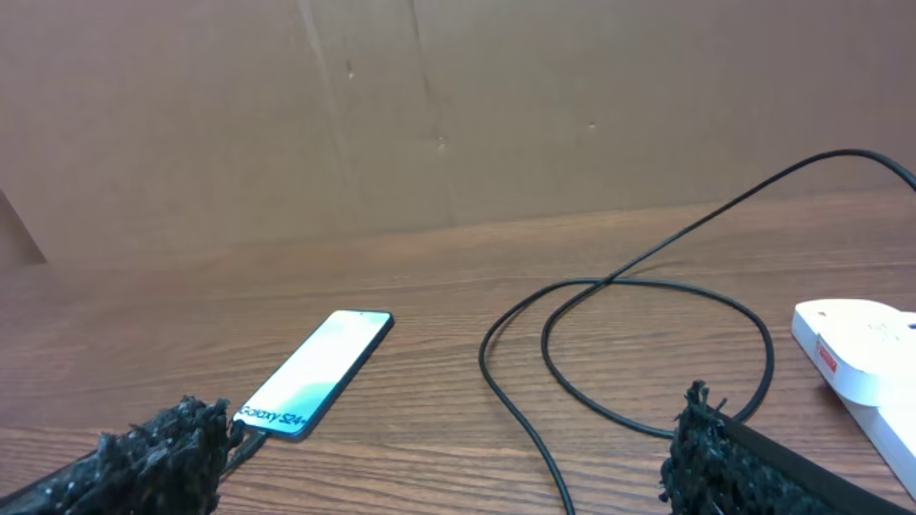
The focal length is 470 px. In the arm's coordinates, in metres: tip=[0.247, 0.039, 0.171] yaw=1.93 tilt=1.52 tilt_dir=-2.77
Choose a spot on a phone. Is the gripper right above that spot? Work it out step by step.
Phone: pixel (284, 409)
Where the gripper would land: below the image
Error right in the image ≈ -0.175 m
Error up in the image ≈ 0.206 m
Image right, in the arm's axes = (cos(yaw), sin(yaw)) = (cos(1.93), sin(1.93)) = (-0.352, 0.936)
Image up, in the arm's axes = (-sin(yaw), cos(yaw)) = (-0.936, -0.352)
Move = error right · image right + error up · image up = -0.175 · (-0.352, 0.936) + 0.206 · (-0.936, -0.352) = (-0.131, -0.236) m
Target = tip + move = (0.247, 0.039) + (-0.131, -0.236) = (0.116, -0.197) m
Distance to move = √((-0.131)² + (-0.236)²) = 0.270 m
Lined up (within 0.02 m)? 0.270 ≥ 0.02, so no
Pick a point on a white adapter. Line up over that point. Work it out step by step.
White adapter: pixel (853, 334)
Where the gripper would land: below the image
Error right in the image ≈ 0.214 m
Error up in the image ≈ 0.152 m
Image right, in the arm's axes = (cos(yaw), sin(yaw)) = (cos(1.93), sin(1.93)) = (-0.352, 0.936)
Image up, in the arm's axes = (-sin(yaw), cos(yaw)) = (-0.936, -0.352)
Move = error right · image right + error up · image up = 0.214 · (-0.352, 0.936) + 0.152 · (-0.936, -0.352) = (-0.218, 0.147) m
Target = tip + move = (0.247, 0.039) + (-0.218, 0.147) = (0.029, 0.186) m
Distance to move = √((-0.218)² + 0.147²) = 0.263 m
Lined up before moving (within 0.02 m)? 0.263 ≥ 0.02, so no
